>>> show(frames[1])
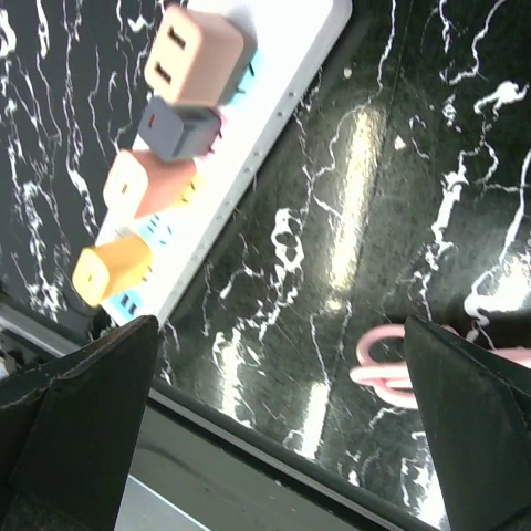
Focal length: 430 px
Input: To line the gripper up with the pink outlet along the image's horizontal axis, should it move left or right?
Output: Left
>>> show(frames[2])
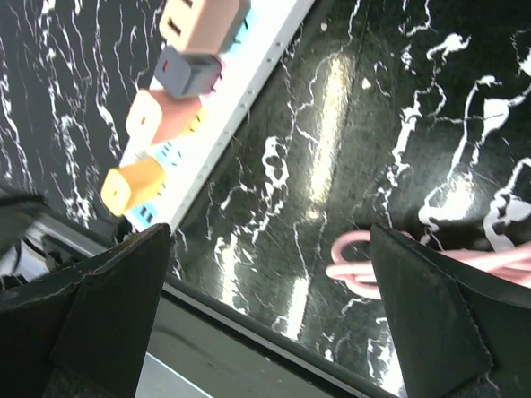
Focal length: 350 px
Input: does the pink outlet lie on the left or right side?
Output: Left
